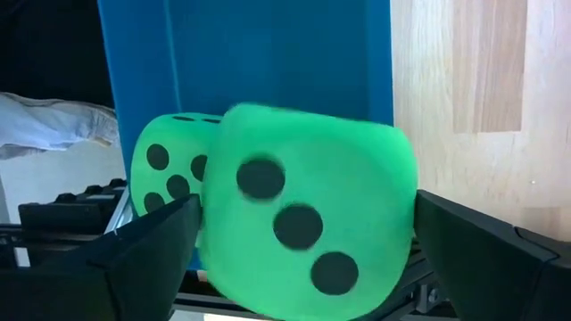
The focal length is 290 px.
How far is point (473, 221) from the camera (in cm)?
7.8
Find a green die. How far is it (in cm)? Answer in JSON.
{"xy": [313, 224], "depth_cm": 9.7}
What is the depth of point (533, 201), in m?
0.208
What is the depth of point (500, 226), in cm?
7.5
